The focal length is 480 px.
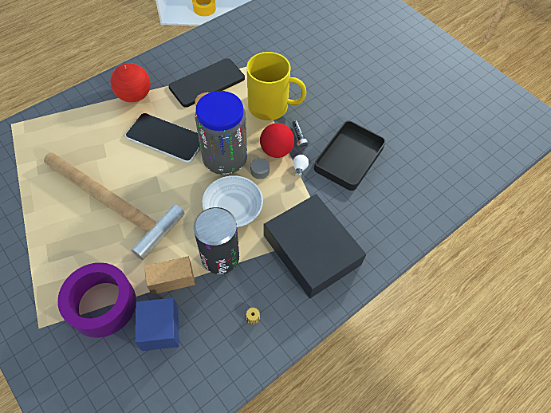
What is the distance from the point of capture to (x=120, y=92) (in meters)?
0.96

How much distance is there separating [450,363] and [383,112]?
981 millimetres

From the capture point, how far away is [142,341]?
70.3cm

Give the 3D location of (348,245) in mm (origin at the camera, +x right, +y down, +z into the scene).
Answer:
(122, 65, 799)

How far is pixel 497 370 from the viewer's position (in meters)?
1.57

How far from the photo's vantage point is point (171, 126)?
96.6cm

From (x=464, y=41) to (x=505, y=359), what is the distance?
61.41 inches

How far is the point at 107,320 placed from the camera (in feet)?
2.37

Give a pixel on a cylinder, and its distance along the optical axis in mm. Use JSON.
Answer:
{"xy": [260, 168], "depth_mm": 905}

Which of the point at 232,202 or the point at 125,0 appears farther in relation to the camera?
the point at 125,0

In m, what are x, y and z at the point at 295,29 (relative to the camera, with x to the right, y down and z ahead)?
(0.047, -0.419, 1.135)

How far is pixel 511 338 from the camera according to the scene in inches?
63.98

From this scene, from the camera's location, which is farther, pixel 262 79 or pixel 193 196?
pixel 262 79

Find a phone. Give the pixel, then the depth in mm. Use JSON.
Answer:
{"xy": [164, 137], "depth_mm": 951}

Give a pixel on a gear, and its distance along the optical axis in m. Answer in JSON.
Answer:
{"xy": [253, 316], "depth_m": 0.758}

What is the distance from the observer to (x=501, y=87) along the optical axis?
106.0 cm

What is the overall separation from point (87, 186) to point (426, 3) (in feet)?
7.39

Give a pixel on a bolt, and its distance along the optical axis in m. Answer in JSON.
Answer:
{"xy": [301, 140], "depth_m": 0.939}

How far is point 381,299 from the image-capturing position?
168.3 centimetres

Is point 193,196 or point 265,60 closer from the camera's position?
point 193,196

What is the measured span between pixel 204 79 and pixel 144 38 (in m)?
1.48
